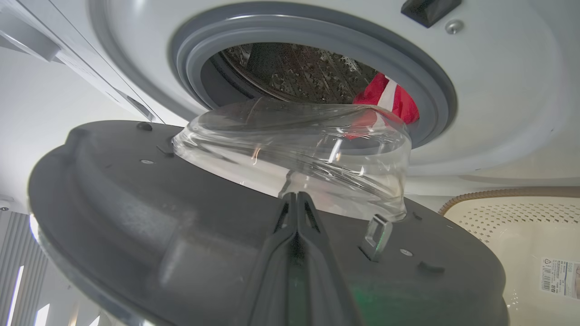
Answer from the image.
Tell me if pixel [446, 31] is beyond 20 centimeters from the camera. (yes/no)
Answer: No
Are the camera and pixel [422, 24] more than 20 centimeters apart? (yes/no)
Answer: No
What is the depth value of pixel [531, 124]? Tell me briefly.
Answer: Estimated at 18.4 centimeters.
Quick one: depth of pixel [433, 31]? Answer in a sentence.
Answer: The camera is 12.9 centimeters from pixel [433, 31].
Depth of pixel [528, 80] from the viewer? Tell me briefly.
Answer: About 14.5 centimeters.
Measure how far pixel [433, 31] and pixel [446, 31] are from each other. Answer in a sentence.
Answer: They're about 0.7 centimeters apart.
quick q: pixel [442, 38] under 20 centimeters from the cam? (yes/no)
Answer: Yes
